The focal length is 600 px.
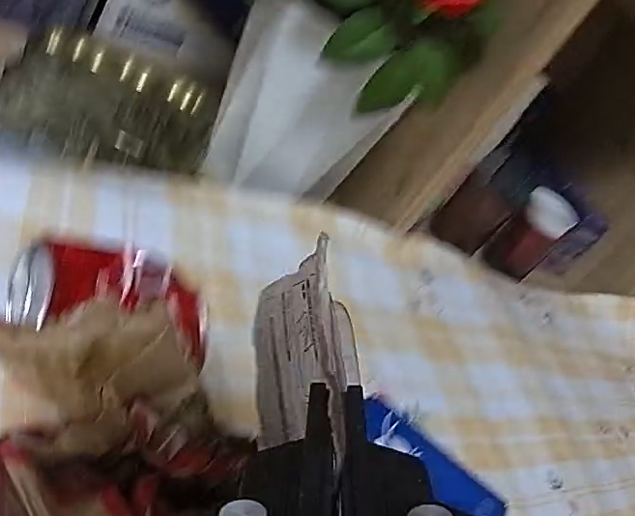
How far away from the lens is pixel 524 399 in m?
0.50

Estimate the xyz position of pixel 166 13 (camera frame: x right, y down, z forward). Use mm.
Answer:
(-168, -270, 606)

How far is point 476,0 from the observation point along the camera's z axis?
12.63 inches

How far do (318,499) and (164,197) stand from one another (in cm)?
37.4

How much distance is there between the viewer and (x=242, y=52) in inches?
19.07

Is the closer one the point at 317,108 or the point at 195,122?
the point at 317,108

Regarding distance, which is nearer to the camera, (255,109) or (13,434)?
(13,434)

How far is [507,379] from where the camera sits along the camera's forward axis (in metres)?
0.52

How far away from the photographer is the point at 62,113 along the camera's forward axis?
0.47m

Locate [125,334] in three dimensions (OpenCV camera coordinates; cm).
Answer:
(-7.5, 3.0, 22.1)

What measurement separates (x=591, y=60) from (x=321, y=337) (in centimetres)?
91.2

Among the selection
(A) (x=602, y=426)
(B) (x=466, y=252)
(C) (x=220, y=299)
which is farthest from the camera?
(B) (x=466, y=252)

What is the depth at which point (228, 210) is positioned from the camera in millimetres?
462

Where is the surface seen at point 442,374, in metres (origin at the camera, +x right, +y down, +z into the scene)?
(0.101, 0.095, 0.470)

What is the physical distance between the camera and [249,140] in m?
0.49

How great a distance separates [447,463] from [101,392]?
0.21 meters

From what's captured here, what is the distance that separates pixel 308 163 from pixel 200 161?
0.11 m

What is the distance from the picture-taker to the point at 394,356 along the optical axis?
45.6 centimetres

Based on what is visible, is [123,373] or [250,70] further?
[250,70]

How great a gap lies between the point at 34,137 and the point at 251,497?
0.43 meters

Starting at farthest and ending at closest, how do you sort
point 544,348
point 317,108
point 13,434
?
point 544,348 → point 317,108 → point 13,434

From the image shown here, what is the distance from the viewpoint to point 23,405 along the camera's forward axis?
0.852ft

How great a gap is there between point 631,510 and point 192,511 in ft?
1.51
